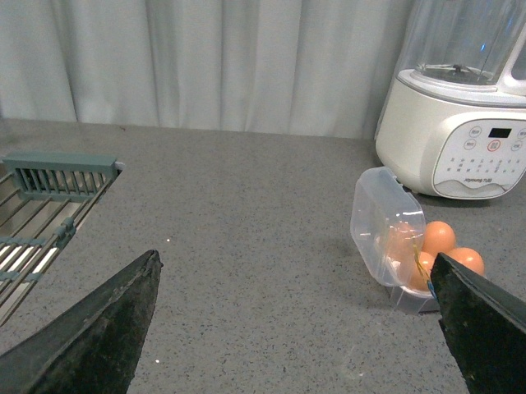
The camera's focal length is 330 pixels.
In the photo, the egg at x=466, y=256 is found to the right of the gripper.
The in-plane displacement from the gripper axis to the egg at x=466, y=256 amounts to 8 inches right and 6 inches down.
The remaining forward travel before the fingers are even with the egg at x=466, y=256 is 7 inches.
